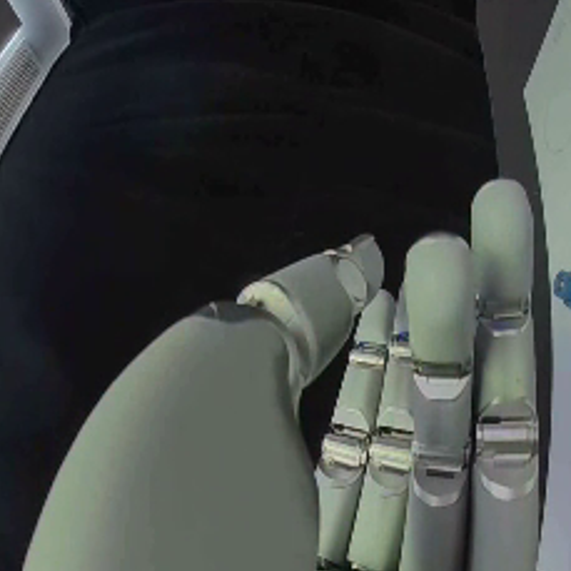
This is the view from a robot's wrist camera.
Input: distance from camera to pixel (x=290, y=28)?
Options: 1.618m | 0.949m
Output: 0.949m
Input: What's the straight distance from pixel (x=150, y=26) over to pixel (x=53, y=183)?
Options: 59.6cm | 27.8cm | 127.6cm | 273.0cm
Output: 59.6cm
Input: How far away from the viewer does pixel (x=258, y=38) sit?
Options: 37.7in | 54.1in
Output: 37.7in
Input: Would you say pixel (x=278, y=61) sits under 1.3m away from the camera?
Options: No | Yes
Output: Yes
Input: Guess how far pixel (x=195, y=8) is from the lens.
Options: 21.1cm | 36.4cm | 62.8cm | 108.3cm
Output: 108.3cm
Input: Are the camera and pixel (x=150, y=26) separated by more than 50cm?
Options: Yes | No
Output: Yes
